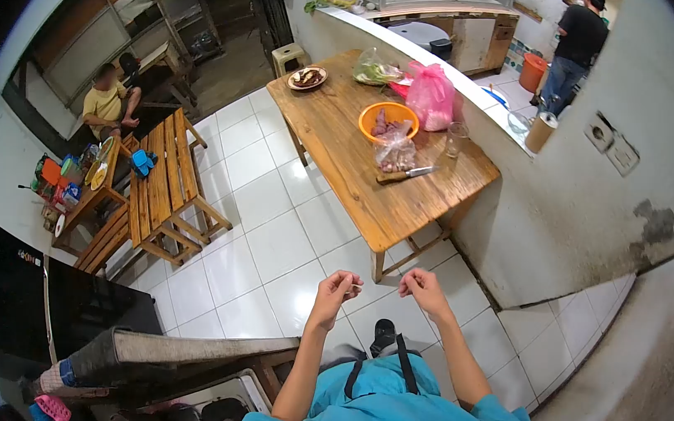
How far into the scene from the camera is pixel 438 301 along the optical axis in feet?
1.455

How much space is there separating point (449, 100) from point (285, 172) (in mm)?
1292

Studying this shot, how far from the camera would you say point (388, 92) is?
41.60 inches

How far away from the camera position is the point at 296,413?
36.4 centimetres

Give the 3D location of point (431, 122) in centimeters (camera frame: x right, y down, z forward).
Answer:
(36.2, -34.8, 89.9)

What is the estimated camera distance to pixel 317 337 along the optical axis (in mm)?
441

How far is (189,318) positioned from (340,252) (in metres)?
1.107

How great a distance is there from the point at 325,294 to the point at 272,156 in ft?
5.296

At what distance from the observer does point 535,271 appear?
2.674ft

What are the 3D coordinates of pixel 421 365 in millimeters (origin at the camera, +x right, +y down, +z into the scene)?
(210, 384, 525)

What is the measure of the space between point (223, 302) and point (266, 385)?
823 millimetres

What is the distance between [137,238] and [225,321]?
75.1 centimetres

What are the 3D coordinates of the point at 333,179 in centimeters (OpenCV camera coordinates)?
(-1.3, -10.9, 90.2)

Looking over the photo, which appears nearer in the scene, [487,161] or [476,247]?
[487,161]

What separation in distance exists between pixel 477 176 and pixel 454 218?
51.1 cm

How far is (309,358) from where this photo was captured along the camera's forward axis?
42.0 cm

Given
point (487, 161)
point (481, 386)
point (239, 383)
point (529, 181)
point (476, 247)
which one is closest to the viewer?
point (481, 386)

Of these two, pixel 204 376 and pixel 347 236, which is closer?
pixel 204 376

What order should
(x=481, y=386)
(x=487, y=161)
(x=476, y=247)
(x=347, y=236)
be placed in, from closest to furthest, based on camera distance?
1. (x=481, y=386)
2. (x=487, y=161)
3. (x=476, y=247)
4. (x=347, y=236)

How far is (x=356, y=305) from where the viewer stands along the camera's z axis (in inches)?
54.52

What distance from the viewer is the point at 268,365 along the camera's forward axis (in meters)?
0.835

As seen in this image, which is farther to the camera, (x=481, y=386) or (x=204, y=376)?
(x=204, y=376)

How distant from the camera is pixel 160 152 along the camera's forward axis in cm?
145.3
